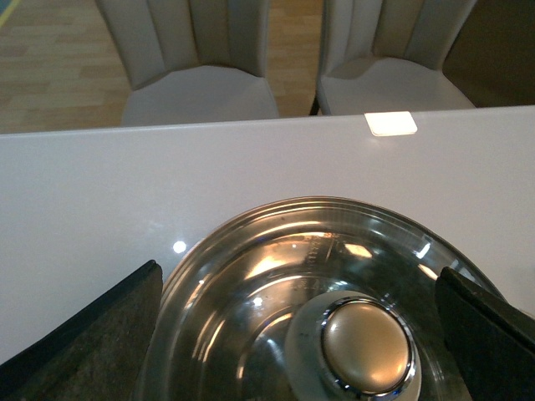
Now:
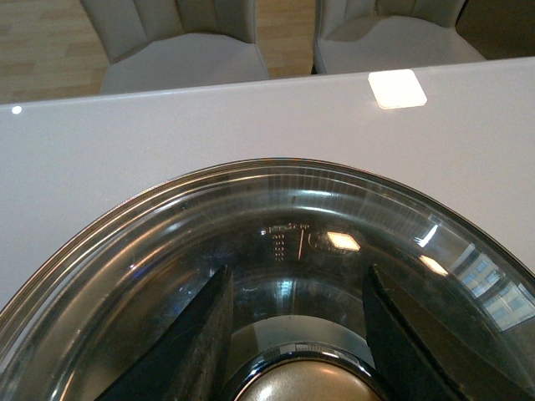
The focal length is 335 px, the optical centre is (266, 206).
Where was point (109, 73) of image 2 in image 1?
[131, 98]
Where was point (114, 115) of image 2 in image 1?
[159, 142]
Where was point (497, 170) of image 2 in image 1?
[473, 198]
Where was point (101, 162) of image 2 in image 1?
[151, 181]
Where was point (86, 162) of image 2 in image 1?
[138, 181]
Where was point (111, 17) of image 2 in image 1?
[136, 49]
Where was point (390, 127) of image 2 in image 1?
[388, 160]
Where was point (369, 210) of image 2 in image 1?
[379, 222]
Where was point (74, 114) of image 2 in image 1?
[125, 140]
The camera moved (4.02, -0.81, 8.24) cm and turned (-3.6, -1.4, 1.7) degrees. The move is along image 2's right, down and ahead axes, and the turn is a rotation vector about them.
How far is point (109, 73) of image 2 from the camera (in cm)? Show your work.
Match in image 1: (131, 98)
Lens distortion: small
Corrected for the turn = (131, 98) rotated by (3.6, 1.4, -1.7) degrees = (134, 79)
Parallax in x = 134 - 109 = 25 px
Pixels from centre = 134 - 266 = -132 px
Depth = (focal length · move right - pixels from centre · move ahead) / parallax = (335 · 4.02 - (-132) · 8.24) / 25 = (1346.7 - (-1087.68)) / 25 = 2434.38 / 25 = 97.4 cm
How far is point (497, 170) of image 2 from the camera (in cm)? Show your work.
Match in image 1: (473, 198)
Lens distortion: small
Corrected for the turn = (473, 198) rotated by (3.6, 1.4, -1.7) degrees = (485, 170)
Parallax in x = 485 - 497 = -12 px
Pixels from centre = 485 - 266 = 219 px
Depth = (focal length · move right - pixels from centre · move ahead) / parallax = (335 · 4.02 - 219 · 8.24) / (-12) = (1346.7 - 1804.56) / (-12) = -457.86 / (-12) = 38.2 cm
